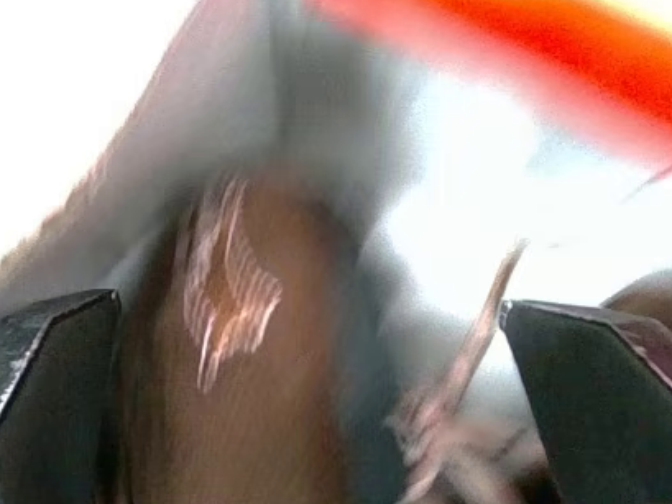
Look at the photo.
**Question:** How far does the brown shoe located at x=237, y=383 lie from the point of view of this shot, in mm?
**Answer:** 96 mm.

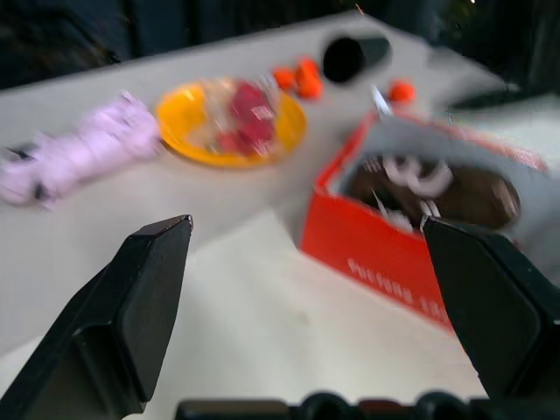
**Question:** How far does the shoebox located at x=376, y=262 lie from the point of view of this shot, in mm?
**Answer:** 275 mm.

